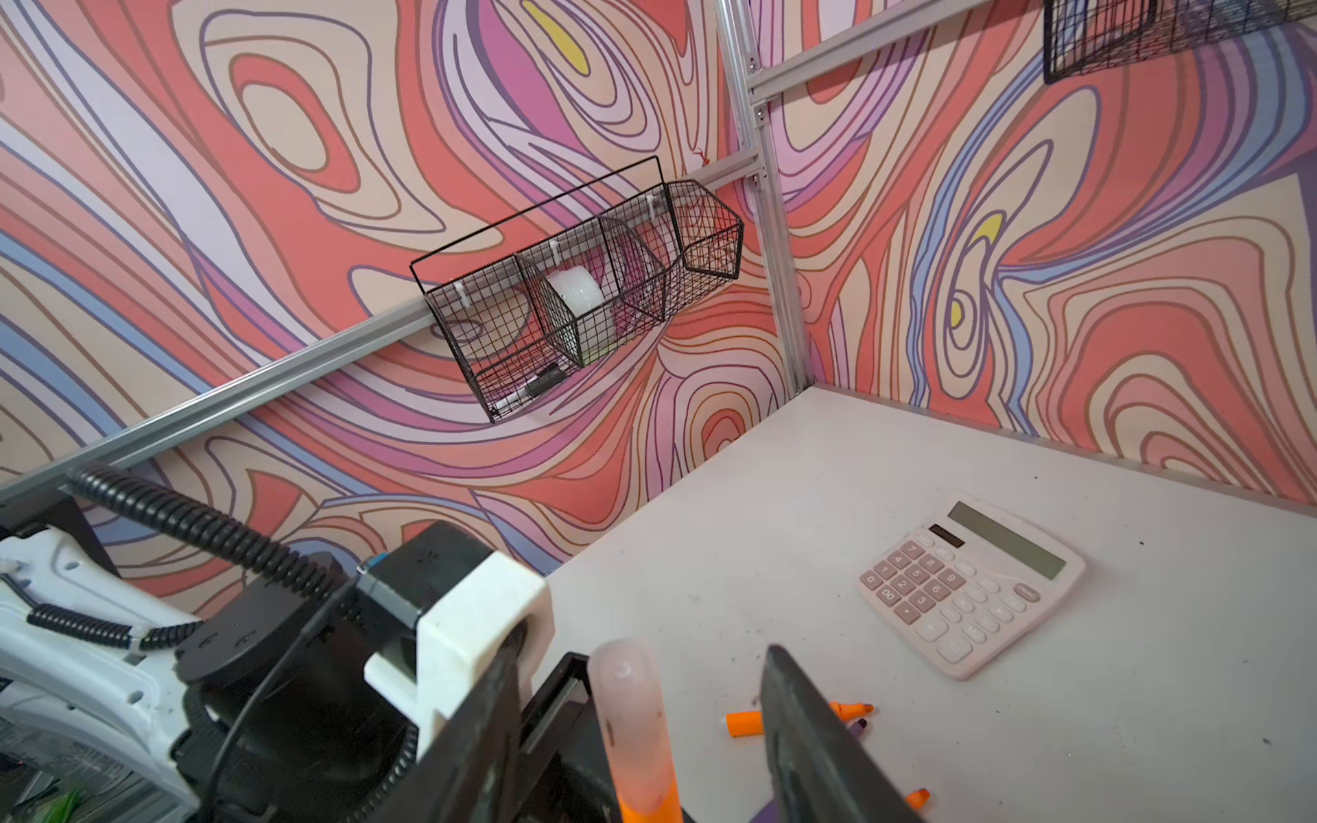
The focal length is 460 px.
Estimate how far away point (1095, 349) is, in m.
0.493
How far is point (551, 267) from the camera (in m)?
0.600
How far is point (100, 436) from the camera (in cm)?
46.1
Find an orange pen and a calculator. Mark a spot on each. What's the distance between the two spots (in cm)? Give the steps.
Orange pen: at (743, 721), depth ~ 39.1 cm
Calculator: at (971, 578), depth ~ 41.4 cm
Offset in the image plane ~ 23.7 cm
Depth offset = 41.4 - 39.1 = 2.3 cm
Total distance = sqrt(offset in the image plane**2 + depth offset**2) = sqrt(23.7**2 + 2.3**2) = 23.8 cm
